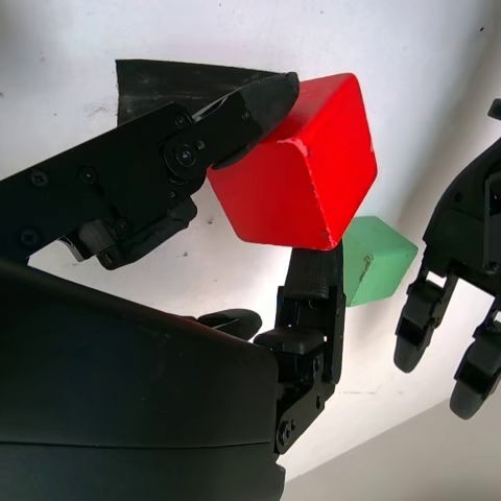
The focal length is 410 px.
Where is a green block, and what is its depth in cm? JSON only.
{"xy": [378, 255], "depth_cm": 27.5}
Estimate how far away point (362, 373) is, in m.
0.501
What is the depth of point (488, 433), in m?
0.932
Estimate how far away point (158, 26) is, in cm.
16.9
